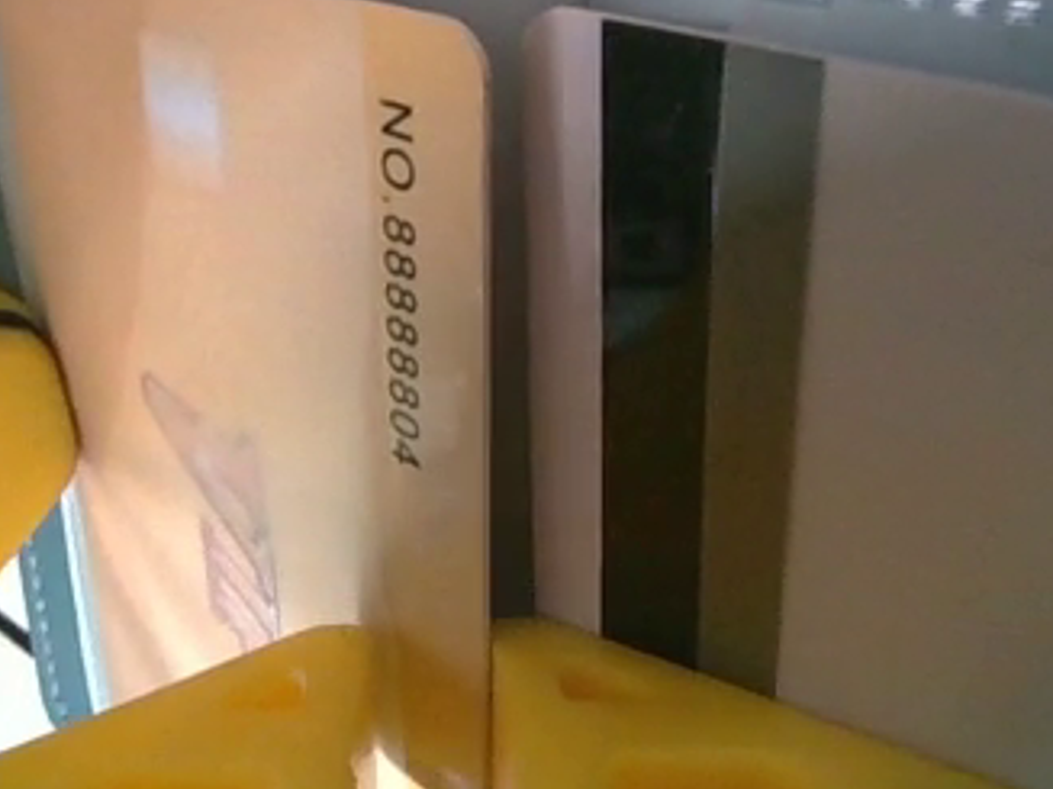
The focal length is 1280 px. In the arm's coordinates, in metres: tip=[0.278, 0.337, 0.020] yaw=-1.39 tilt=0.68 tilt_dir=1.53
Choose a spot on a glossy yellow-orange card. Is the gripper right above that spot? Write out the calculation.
Glossy yellow-orange card: pixel (185, 272)
Spot straight below the gripper: (436, 689)
Error right in the picture ~ -0.020 m
Error up in the picture ~ 0.029 m
Picture right, in the arm's axes = (cos(yaw), sin(yaw)) = (cos(-1.39), sin(-1.39)) = (0.180, -0.984)
Picture up, in the arm's axes = (-sin(yaw), cos(yaw)) = (0.984, 0.180)
Move = error right * picture right + error up * picture up = -0.020 * (0.180, -0.984) + 0.029 * (0.984, 0.180) = (0.025, 0.025) m
Goal = tip + move = (0.278, 0.337) + (0.025, 0.025) = (0.303, 0.362) m
Distance to move = sqrt(0.025**2 + 0.025**2) = 0.035 m
Lined up (within 0.02 m)? 0.035 >= 0.02, so no
